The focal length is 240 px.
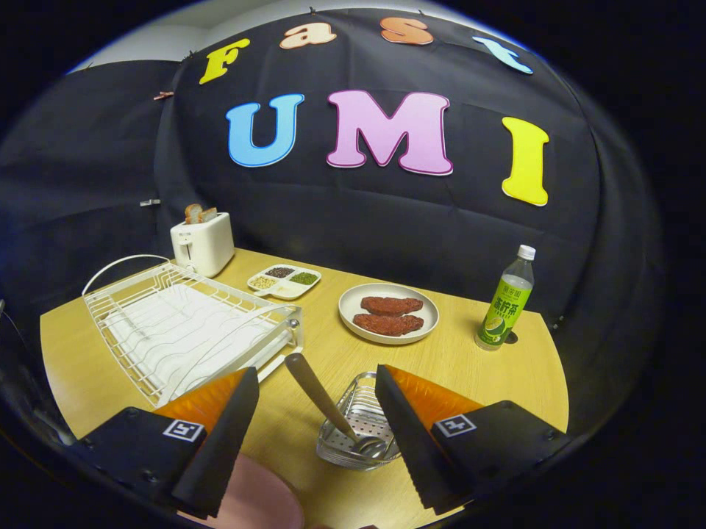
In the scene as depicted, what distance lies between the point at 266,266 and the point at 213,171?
0.502 meters

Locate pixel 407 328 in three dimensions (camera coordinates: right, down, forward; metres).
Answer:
(0.098, 0.126, 0.397)

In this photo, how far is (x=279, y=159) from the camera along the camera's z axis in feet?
2.142

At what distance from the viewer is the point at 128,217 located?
70.0cm

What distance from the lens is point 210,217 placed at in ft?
1.910

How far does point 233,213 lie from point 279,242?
225mm

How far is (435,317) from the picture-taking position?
1.386ft

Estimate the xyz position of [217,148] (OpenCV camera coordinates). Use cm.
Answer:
(-47.9, -50.6, 69.0)

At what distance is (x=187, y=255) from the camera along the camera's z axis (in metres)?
0.491

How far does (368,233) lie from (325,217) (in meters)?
0.135

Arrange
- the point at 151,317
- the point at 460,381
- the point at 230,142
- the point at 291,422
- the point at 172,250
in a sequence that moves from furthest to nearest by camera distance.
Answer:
the point at 172,250 → the point at 230,142 → the point at 151,317 → the point at 460,381 → the point at 291,422

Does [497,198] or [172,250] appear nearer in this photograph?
[497,198]

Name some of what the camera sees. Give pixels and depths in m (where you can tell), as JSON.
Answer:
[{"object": "spoon", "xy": [320, 397]}, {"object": "small clear basket", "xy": [337, 450]}, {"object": "white toaster", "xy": [202, 242], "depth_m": 0.500}, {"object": "divided seasoning dish", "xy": [284, 281], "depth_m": 0.530}, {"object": "white wire dish rack", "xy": [158, 353]}, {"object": "white plate", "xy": [349, 311]}]

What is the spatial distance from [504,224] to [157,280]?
967 millimetres

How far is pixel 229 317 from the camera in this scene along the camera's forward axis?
1.291 ft

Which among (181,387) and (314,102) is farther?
(314,102)

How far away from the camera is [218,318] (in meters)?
0.386

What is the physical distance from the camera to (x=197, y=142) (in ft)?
2.299
